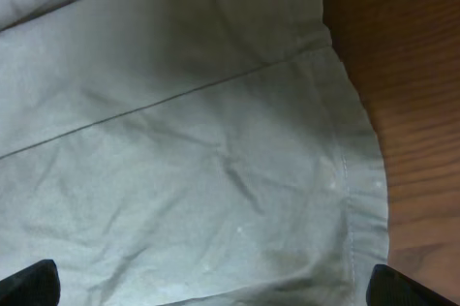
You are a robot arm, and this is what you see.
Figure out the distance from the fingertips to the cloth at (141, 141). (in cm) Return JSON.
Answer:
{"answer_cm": 11.8}
